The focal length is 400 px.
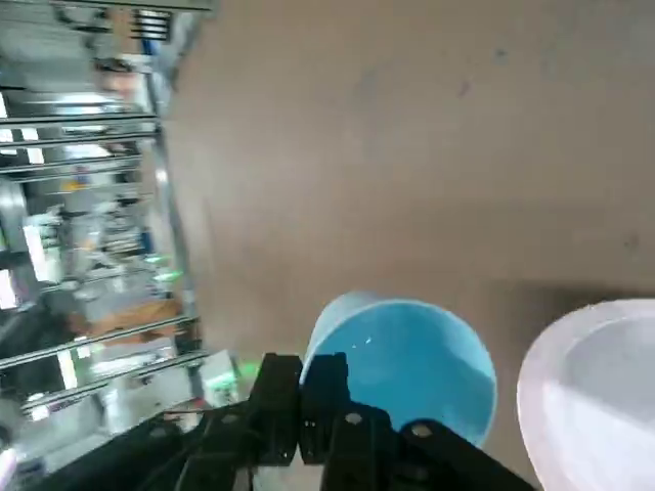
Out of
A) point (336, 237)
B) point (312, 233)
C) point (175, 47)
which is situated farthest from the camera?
point (175, 47)

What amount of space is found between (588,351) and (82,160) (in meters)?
4.827

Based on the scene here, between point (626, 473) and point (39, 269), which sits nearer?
point (626, 473)

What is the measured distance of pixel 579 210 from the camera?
0.222m

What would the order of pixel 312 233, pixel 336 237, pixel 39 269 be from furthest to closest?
1. pixel 39 269
2. pixel 312 233
3. pixel 336 237

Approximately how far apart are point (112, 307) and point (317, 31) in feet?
12.231

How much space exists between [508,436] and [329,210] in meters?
0.308

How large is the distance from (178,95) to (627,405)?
1383 millimetres

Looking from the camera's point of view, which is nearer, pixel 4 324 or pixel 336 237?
pixel 336 237

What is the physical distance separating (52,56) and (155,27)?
5.219 m

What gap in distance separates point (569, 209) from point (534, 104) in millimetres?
65

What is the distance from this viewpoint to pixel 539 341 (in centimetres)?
23.8

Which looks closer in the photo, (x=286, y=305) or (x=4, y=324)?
(x=286, y=305)

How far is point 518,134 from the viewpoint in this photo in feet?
0.810

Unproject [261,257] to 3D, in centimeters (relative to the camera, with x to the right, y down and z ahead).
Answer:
(-14.1, 1.5, 80.8)

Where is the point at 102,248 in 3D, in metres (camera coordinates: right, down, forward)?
(-2.071, -0.015, 3.575)

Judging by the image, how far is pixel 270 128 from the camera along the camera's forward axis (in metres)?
0.619

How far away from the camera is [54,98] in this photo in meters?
5.147

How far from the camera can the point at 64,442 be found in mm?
1108

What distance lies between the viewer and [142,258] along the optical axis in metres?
3.636

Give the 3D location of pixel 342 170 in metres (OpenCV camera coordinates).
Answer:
(0.013, -0.090, 0.450)

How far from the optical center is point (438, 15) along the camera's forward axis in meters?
0.283

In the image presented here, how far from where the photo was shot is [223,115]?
847mm
